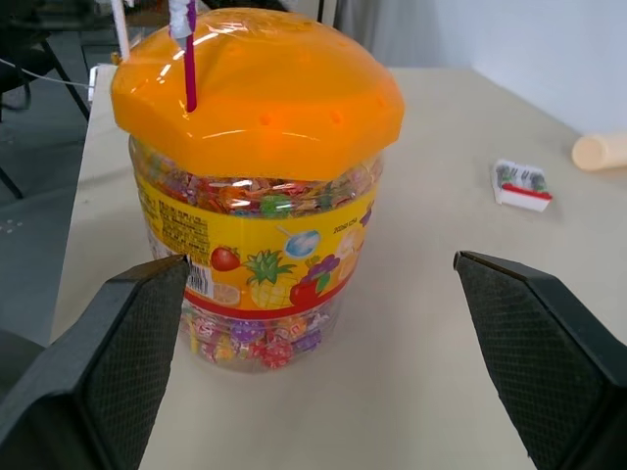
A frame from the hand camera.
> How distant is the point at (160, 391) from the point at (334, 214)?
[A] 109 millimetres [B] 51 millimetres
[A] 109 millimetres
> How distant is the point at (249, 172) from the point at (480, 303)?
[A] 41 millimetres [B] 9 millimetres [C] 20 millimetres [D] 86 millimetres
[D] 86 millimetres
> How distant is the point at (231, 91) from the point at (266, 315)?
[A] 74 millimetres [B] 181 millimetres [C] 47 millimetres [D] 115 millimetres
[D] 115 millimetres
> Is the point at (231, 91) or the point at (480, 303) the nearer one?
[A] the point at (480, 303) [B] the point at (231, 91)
[A] the point at (480, 303)
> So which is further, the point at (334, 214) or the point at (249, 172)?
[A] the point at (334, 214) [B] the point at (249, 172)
[A] the point at (334, 214)
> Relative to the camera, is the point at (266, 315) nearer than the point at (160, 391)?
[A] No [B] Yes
[A] No
